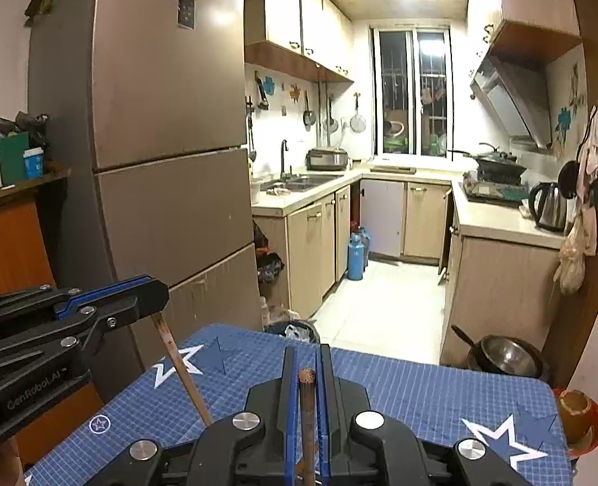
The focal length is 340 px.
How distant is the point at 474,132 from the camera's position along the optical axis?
8.712ft

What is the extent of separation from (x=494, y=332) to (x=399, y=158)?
7.039 feet

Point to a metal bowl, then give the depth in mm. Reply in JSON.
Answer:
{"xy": [507, 354], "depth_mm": 1193}

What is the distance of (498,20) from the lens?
38.74 inches

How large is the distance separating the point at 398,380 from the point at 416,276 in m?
2.220

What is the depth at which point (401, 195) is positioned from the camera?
2676 millimetres

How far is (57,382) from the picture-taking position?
0.086 meters

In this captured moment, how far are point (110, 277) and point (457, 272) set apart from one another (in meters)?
1.287

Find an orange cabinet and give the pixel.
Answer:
(2, 245)

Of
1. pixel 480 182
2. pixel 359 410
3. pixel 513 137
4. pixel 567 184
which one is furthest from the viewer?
pixel 513 137

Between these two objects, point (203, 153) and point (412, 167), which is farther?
point (412, 167)

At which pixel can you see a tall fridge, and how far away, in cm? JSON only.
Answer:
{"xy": [154, 158], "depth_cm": 76.9}

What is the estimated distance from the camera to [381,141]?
3169 mm

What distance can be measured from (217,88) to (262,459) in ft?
3.362

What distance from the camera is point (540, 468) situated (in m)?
0.302

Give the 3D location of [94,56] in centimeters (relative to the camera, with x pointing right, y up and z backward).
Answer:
(-45.2, 42.4, -55.5)

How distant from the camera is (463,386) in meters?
0.503

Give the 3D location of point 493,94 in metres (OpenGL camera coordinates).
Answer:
(1.334, 1.057, -1.877)

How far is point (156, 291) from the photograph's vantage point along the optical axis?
6.38 inches

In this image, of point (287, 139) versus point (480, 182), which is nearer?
point (480, 182)
